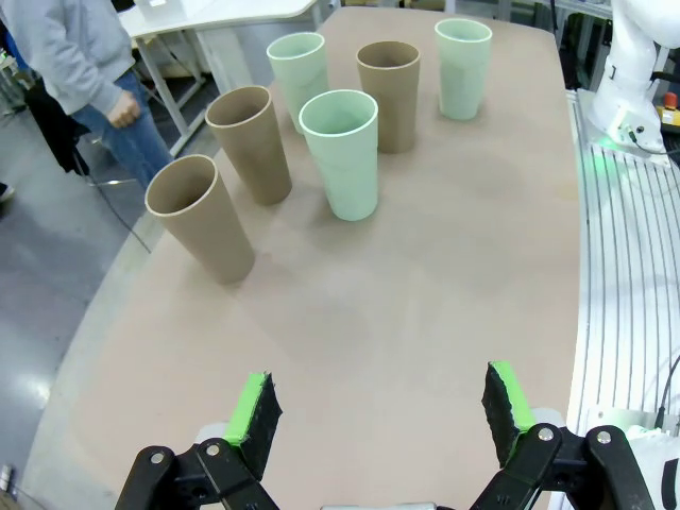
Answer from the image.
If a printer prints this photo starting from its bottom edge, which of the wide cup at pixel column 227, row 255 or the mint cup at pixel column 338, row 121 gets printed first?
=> the wide cup
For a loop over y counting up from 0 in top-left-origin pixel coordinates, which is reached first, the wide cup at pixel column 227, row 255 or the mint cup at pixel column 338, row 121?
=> the mint cup
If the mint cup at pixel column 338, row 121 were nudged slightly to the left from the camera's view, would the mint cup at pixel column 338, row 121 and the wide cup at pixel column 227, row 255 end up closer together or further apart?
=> closer together
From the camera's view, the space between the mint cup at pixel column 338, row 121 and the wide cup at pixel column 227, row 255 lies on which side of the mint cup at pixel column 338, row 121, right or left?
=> left
